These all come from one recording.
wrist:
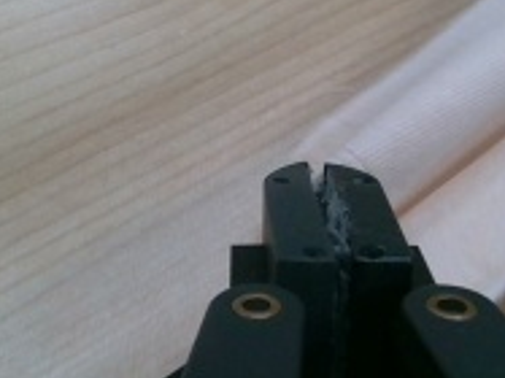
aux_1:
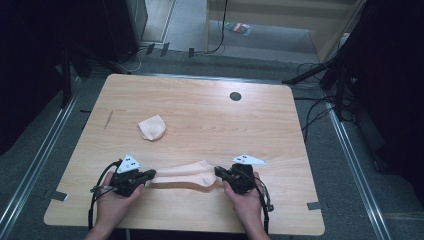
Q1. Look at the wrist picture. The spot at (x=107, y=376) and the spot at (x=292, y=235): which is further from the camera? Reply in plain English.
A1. That's the spot at (x=107, y=376).

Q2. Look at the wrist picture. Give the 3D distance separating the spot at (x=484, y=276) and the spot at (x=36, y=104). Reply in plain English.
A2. ~4.3 inches

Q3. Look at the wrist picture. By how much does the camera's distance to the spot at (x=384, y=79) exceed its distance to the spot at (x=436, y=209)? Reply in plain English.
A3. Depth difference is 1.3 inches.

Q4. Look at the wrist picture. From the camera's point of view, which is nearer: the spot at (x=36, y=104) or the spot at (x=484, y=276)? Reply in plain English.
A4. The spot at (x=484, y=276) is closer.

